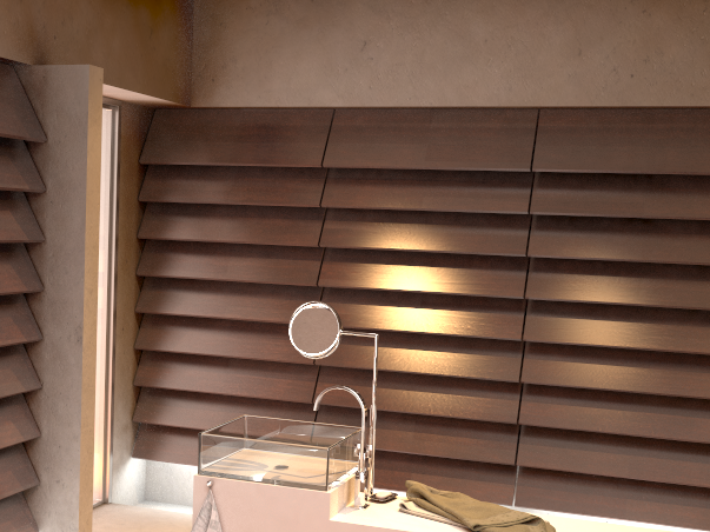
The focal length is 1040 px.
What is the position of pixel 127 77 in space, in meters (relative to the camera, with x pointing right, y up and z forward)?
(-1.01, 0.84, 4.64)

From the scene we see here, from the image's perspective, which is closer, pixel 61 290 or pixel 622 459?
pixel 61 290

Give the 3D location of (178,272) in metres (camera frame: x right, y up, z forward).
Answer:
(-0.89, -0.03, 5.22)

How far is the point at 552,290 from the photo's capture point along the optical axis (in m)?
4.68

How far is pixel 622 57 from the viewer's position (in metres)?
4.63

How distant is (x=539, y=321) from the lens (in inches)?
186

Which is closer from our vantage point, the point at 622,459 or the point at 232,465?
the point at 232,465

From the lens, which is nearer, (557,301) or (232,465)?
(232,465)

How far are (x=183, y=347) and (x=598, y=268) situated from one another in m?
2.06

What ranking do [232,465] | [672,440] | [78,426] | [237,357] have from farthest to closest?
1. [237,357]
2. [672,440]
3. [78,426]
4. [232,465]

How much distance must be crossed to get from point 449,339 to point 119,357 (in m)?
1.65

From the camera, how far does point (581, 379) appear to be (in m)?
4.65

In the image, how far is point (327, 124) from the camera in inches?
200

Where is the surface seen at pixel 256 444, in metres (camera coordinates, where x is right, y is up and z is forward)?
(-0.29, -0.52, 2.99)

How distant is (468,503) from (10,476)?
1.83 metres

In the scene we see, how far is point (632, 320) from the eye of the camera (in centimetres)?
463

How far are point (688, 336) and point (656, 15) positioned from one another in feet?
4.53

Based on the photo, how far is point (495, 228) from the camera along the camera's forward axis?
4.79 m

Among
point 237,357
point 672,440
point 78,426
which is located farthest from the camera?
point 237,357

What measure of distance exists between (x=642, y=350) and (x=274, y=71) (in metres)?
2.17

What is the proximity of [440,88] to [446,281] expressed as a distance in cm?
89

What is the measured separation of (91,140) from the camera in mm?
3914

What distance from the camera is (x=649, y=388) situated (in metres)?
4.56
